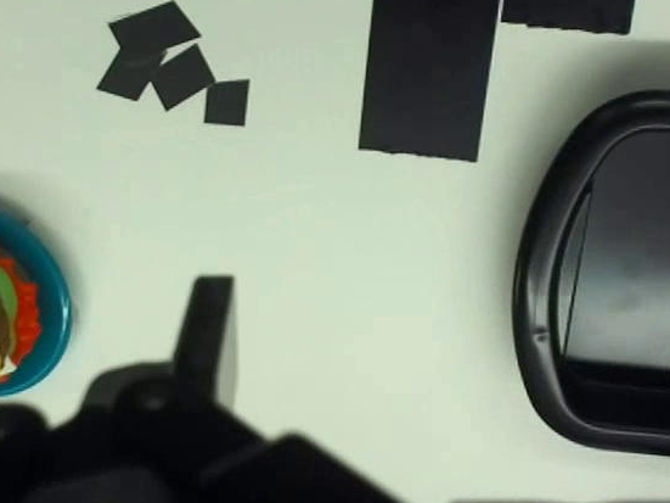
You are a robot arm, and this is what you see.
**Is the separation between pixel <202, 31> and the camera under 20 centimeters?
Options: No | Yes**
No

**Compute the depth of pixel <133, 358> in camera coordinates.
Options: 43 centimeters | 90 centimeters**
43 centimeters

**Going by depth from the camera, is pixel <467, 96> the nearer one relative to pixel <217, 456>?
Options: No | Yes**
No

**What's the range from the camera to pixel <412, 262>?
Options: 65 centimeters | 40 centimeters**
40 centimeters

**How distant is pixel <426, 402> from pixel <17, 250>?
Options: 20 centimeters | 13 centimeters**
20 centimeters

